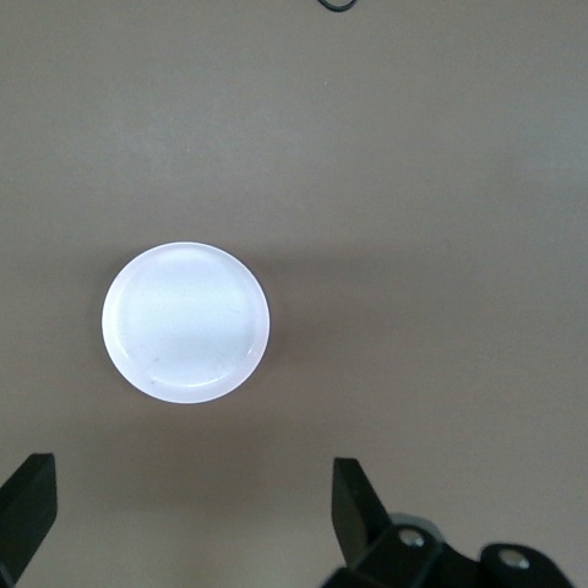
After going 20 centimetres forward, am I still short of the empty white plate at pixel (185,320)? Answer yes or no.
yes
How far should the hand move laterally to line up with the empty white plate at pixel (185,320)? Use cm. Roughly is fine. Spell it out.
left: four centimetres
